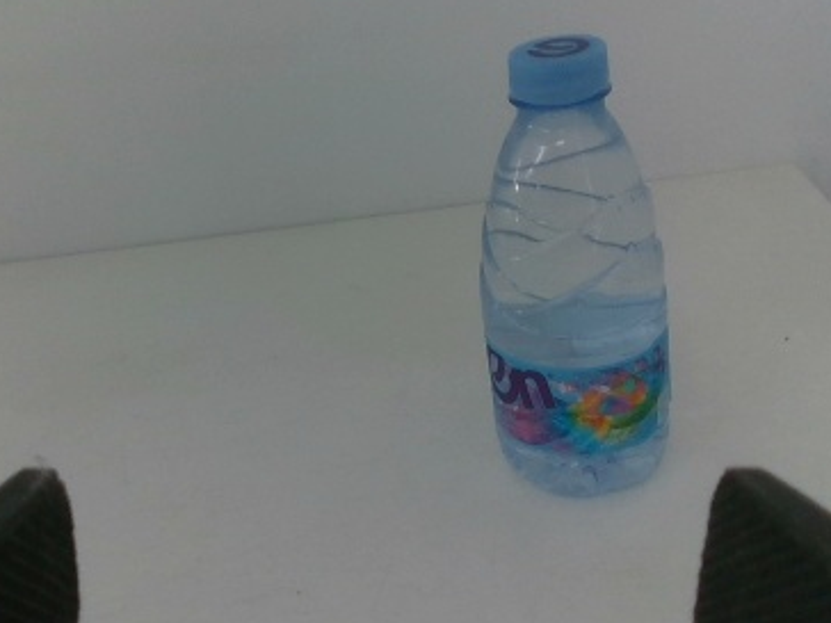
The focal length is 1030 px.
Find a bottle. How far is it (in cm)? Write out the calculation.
Pixel: (574, 295)
Edge pixels: (555, 36), (587, 494)
Apparent size = √((587 − 555)² + (494 − 36)²) = 459 px
Actual size ≈ 16.1 cm
Distance = focal length × actual size ÷ apparent size = 1030 × 16.1 ÷ 459 = 36.1 cm
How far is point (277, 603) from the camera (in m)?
0.356
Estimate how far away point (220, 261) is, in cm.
59.9
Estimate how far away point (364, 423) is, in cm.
44.2
